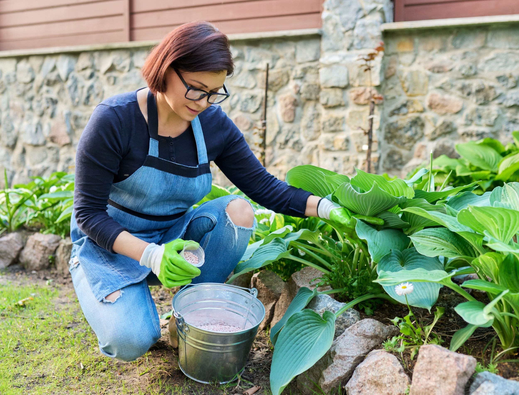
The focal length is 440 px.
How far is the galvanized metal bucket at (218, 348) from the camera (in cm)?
138.9
